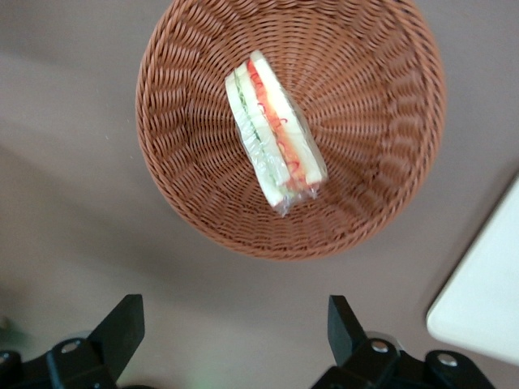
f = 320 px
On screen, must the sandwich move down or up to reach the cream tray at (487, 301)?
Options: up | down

down

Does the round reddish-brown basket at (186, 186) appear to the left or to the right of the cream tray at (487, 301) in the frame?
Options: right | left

left

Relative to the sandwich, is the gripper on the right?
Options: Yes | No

No

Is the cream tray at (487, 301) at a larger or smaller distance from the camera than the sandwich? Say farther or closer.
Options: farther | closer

farther

